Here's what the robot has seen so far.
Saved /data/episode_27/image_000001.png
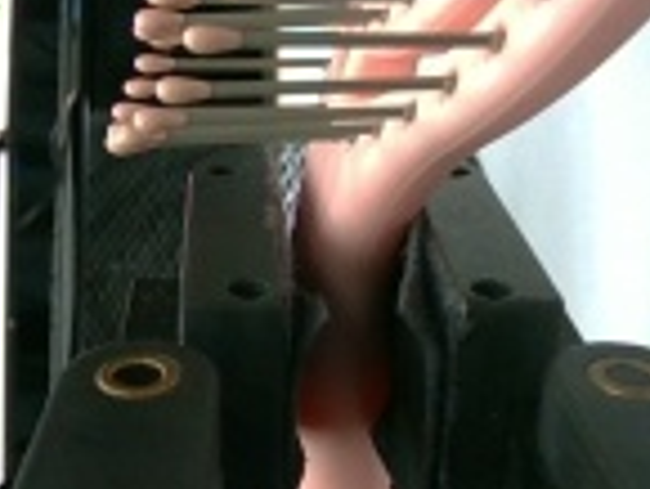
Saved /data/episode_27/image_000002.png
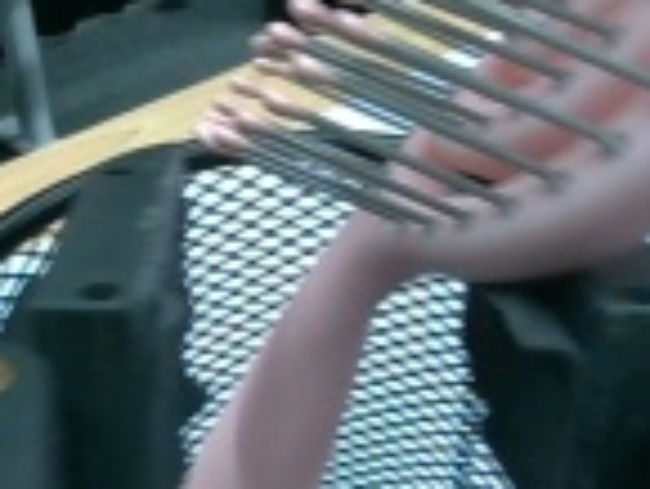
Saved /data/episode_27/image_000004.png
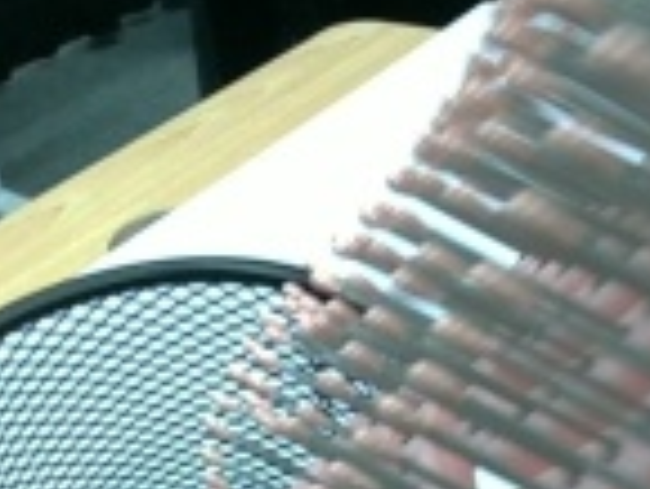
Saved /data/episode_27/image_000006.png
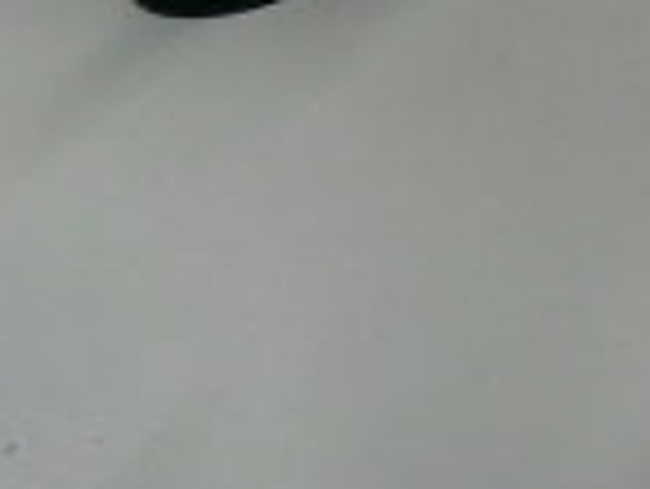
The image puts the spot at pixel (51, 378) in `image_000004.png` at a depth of 7 in.
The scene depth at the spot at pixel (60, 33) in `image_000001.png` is 69 in.
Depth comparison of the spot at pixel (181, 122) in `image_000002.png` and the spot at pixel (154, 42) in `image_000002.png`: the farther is the spot at pixel (154, 42) in `image_000002.png`.
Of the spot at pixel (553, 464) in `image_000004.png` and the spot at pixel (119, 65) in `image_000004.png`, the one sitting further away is the spot at pixel (119, 65) in `image_000004.png`.
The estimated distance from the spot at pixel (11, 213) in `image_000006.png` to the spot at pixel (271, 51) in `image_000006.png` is 3 in.
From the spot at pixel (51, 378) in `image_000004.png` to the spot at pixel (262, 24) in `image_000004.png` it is 60 in.
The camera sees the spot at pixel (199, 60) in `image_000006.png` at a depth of 11 in.
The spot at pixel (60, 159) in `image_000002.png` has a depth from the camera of 16 in.
